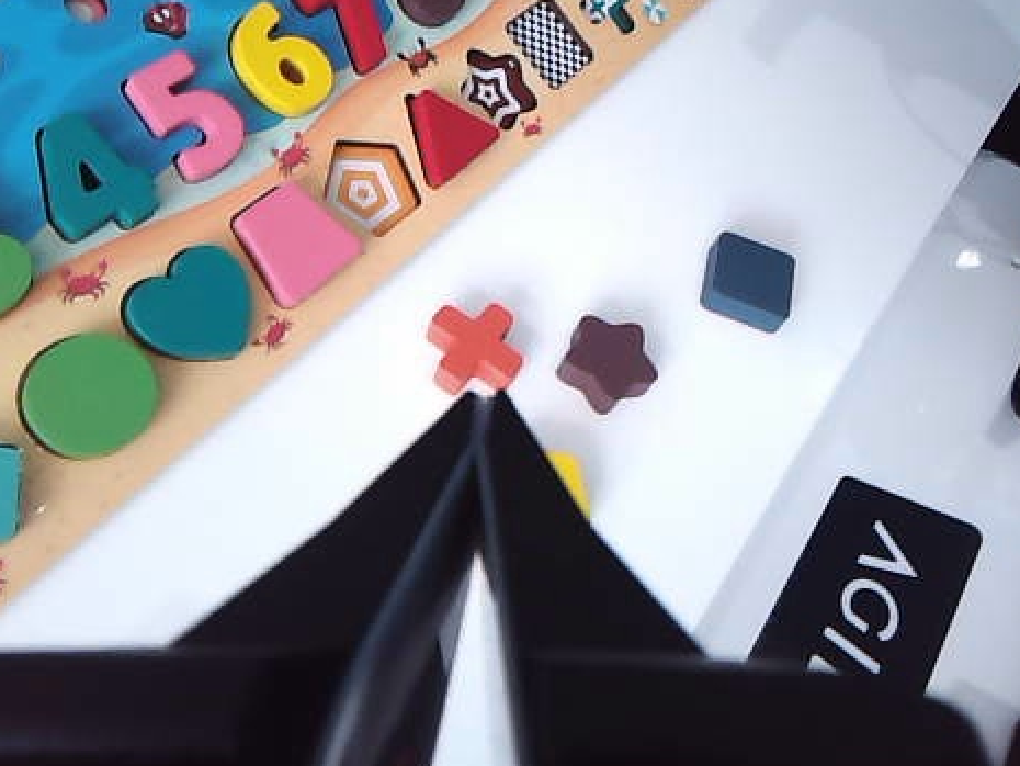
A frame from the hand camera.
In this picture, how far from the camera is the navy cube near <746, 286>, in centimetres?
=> 39.6 cm.
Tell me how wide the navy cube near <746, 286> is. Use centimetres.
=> 3.6 cm.
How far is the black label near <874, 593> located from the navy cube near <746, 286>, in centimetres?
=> 12.7 cm.
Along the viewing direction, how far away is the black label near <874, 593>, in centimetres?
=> 38.3 cm.
